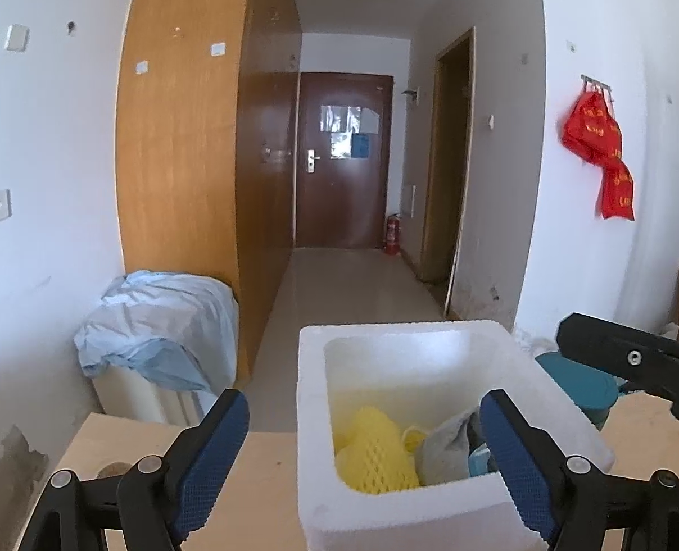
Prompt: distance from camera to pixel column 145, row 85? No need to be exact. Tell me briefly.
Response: Depth: 1179 mm.

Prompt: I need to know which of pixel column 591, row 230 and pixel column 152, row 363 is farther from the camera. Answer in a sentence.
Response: I'd go with pixel column 591, row 230.

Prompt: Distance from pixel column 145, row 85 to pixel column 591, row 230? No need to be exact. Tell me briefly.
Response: Just about 2169 mm.

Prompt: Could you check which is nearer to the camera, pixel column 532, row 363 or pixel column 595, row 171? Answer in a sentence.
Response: Pixel column 532, row 363 is in front.

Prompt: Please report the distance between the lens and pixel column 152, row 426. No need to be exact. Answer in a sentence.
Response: Its depth is about 361 mm.

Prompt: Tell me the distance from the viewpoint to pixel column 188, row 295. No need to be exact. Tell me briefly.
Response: Estimated at 1307 mm.

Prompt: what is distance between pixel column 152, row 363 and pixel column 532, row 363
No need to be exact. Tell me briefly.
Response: Best guess: 1146 mm.

